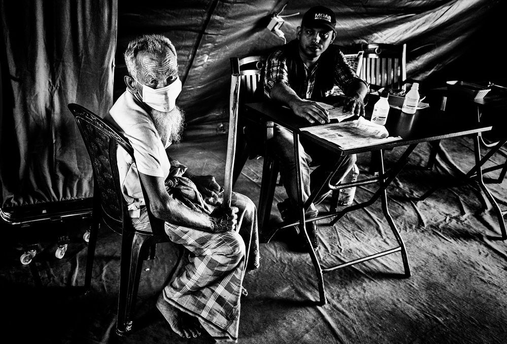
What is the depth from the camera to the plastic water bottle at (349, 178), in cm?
323.6
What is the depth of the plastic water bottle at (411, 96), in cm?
250.6
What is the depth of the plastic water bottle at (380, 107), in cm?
230.3
